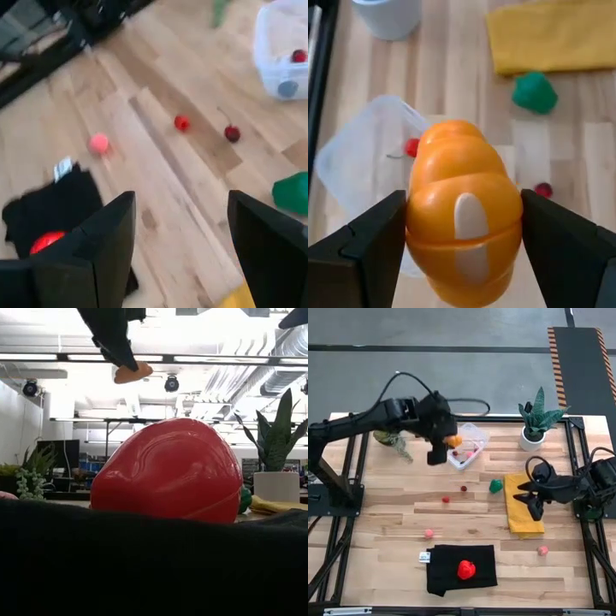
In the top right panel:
Fingertips: closer than 400 millimeters to the tupperware seen at (368, 158)?
Yep.
